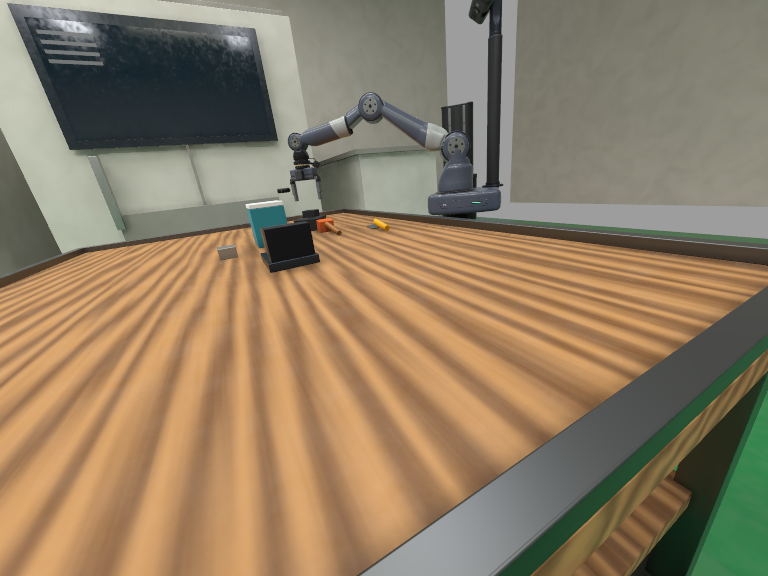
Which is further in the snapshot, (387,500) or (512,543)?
(387,500)

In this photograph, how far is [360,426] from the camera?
230mm

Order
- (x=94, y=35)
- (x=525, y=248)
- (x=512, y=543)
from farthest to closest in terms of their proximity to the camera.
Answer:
1. (x=94, y=35)
2. (x=525, y=248)
3. (x=512, y=543)

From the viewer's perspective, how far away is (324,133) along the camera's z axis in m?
1.202

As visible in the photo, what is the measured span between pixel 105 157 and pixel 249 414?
9.274ft

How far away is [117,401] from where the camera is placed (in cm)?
29.2

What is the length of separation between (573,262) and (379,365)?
0.436 meters

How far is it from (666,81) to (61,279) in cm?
794.1

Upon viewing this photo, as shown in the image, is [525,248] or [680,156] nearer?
[525,248]

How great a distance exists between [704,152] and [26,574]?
24.946 feet

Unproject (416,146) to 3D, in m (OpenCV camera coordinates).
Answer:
(0.349, -1.519, 3.188)

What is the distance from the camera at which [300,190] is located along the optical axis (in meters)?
2.778

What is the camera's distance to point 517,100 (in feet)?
24.506

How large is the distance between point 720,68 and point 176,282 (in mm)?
7561

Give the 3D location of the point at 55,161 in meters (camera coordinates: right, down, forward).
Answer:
(-2.215, -0.853, 2.003)

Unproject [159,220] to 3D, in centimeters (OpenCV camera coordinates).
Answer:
(-173.7, -52.2, 229.7)

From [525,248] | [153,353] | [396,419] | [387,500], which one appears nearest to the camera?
[387,500]

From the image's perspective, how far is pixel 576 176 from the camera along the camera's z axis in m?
6.699

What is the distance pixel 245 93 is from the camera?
92.62 inches

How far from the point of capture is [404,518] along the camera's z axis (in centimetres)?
16.5

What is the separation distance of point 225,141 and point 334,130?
5.519 feet

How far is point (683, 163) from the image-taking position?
16.839 ft

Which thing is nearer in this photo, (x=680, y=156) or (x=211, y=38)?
(x=211, y=38)
